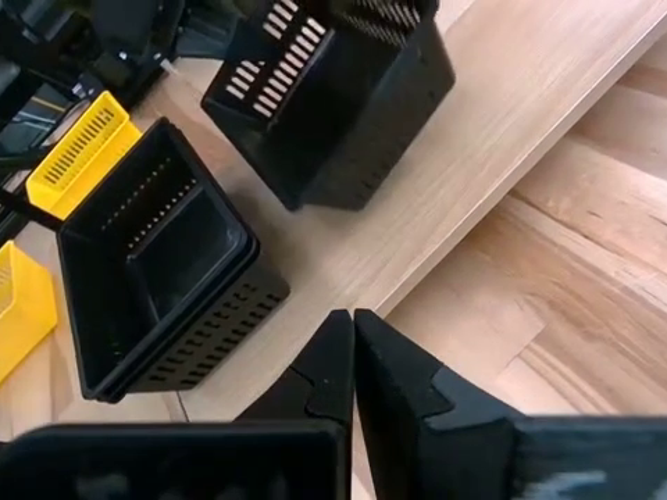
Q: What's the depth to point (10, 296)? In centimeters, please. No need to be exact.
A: Roughly 51 centimeters.
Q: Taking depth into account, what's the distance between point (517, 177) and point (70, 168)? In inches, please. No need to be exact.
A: 22 inches
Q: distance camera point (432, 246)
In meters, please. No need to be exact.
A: 0.24 meters, roughly.
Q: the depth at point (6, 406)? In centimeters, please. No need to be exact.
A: The camera is 45 centimeters from point (6, 406).
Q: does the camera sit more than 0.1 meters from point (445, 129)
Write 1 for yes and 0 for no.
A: 1
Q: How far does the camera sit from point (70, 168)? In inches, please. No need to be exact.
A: It's roughly 22 inches from the lens.
